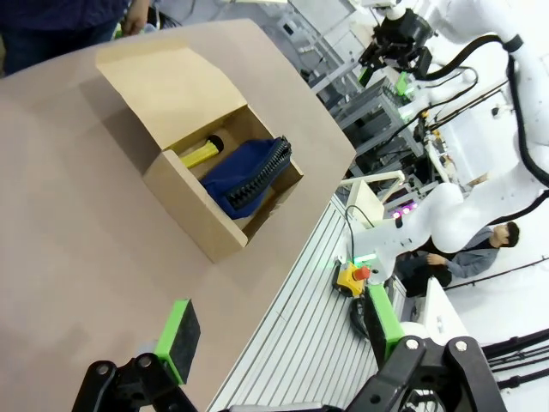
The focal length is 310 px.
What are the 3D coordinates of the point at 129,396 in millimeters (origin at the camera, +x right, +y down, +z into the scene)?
(-58, 73, 99)

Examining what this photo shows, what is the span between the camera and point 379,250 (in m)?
0.926

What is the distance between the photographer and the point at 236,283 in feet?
1.679

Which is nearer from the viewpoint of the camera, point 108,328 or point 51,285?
point 51,285

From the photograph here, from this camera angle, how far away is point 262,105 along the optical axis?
0.759 metres

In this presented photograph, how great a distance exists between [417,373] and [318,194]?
69.1 centimetres

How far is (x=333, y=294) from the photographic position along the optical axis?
2.850 ft

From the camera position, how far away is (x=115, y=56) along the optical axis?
1.328 feet

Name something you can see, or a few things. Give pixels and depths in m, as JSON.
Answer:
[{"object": "yellow-and-black utility knife", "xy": [202, 153], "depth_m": 0.552}, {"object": "pouch", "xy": [248, 176], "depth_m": 0.433}, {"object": "box", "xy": [194, 210], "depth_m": 0.441}]

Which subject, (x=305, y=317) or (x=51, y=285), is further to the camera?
(x=305, y=317)

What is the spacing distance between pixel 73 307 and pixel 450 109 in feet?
10.389

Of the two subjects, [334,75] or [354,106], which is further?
[354,106]

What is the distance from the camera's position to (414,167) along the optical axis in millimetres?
2527

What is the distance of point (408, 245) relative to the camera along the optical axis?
878mm

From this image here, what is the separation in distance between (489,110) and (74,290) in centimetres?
302.6

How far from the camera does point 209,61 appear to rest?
0.685m

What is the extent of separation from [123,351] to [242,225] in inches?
11.86

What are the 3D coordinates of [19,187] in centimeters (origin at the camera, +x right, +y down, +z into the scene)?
(-34.3, -3.1, 31.4)
